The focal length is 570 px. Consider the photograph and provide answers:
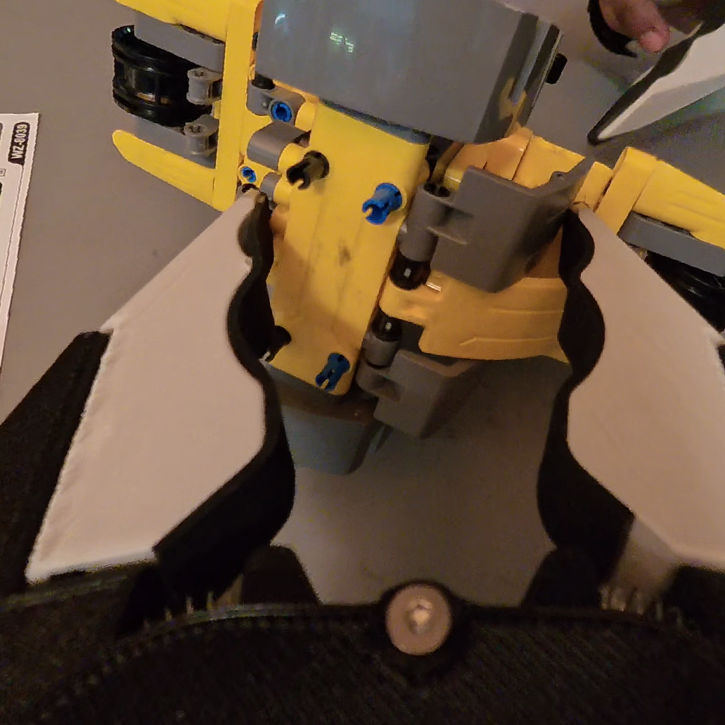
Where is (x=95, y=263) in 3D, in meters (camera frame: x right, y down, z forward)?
(-0.102, -0.042, 0.231)

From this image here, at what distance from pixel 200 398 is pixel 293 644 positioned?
0.04 metres

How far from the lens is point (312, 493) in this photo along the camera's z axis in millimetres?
201

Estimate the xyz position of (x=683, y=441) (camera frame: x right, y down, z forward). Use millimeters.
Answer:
(42, 10, 72)

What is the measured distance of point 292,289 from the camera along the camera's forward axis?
133 mm

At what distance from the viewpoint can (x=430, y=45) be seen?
83 mm

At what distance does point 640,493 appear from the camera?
0.223 feet

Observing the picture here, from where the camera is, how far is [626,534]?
67 mm

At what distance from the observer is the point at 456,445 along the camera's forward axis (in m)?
0.21

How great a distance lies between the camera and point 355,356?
13.7 cm

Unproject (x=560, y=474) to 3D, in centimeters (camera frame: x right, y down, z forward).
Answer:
(2.6, 1.4, 7.5)

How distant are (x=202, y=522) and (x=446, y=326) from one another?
0.231 feet

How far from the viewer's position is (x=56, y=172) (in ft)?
0.81

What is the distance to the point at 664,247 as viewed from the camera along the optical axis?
14.0 cm

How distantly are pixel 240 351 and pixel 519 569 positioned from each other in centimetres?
14.3
